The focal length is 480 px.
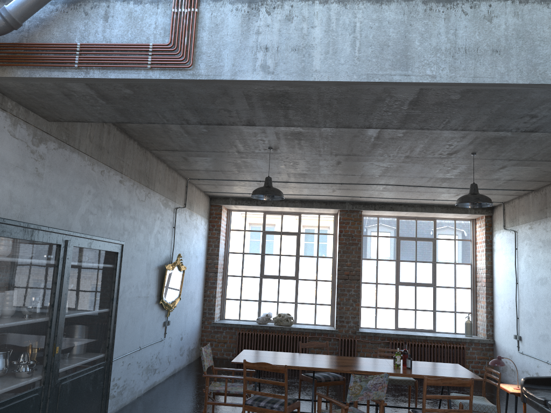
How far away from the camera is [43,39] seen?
374 centimetres

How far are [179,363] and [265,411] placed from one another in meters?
4.72

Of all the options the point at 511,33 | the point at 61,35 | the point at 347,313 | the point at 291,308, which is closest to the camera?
the point at 511,33

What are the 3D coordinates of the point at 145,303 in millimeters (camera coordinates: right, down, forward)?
(-2105, 1558, 7700)

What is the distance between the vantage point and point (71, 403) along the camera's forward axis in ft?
14.2

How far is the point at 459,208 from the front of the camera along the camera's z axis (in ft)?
37.3

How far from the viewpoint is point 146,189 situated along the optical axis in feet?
24.9

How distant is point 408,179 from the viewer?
883cm

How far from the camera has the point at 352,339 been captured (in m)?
11.0

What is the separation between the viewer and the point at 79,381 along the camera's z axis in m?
4.46

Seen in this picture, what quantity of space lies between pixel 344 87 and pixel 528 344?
789 centimetres

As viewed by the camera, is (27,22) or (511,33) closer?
(511,33)

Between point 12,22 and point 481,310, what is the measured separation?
11.1 m

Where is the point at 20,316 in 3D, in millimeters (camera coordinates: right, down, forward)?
(-1903, 820, 3557)

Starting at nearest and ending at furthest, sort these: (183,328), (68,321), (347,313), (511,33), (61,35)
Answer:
1. (511,33)
2. (61,35)
3. (68,321)
4. (183,328)
5. (347,313)

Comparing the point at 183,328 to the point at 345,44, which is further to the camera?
the point at 183,328

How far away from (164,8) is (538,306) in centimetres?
834

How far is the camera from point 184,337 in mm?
10115

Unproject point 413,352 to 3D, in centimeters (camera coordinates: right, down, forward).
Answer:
(314, 332, 1084)

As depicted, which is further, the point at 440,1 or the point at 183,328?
the point at 183,328

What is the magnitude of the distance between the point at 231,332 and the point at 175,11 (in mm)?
9068

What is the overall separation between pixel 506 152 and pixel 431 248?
5.72 m

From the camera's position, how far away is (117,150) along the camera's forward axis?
6.45 meters
